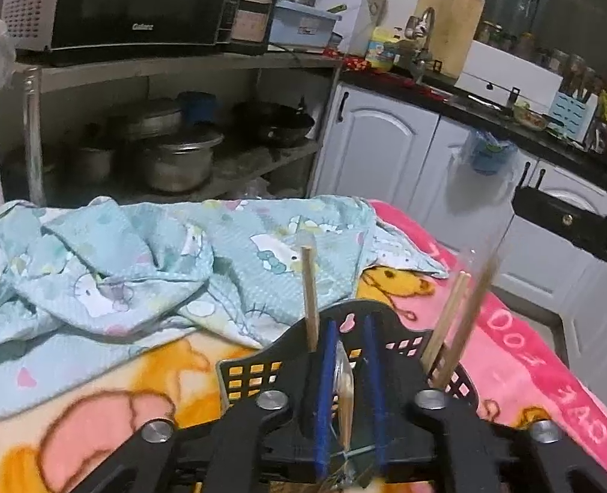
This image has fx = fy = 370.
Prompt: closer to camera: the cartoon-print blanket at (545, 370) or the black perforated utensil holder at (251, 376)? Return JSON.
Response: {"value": "black perforated utensil holder"}

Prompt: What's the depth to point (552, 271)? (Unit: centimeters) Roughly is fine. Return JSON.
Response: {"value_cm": 129}

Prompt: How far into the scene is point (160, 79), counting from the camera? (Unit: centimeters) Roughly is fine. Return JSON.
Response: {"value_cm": 106}

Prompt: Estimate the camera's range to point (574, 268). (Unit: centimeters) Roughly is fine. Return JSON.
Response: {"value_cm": 123}

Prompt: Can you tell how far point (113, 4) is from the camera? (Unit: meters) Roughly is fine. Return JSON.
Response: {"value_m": 0.46}

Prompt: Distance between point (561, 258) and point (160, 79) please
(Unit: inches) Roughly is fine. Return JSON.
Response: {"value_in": 65}

